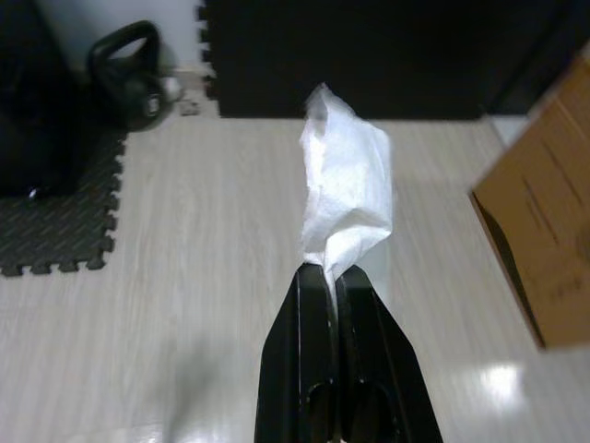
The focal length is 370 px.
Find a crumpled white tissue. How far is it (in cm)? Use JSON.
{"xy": [348, 197], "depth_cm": 9.5}
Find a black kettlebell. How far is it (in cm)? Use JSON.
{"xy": [134, 77], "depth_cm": 92.0}
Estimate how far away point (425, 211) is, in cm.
90.3
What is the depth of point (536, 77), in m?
0.989
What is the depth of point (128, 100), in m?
0.915
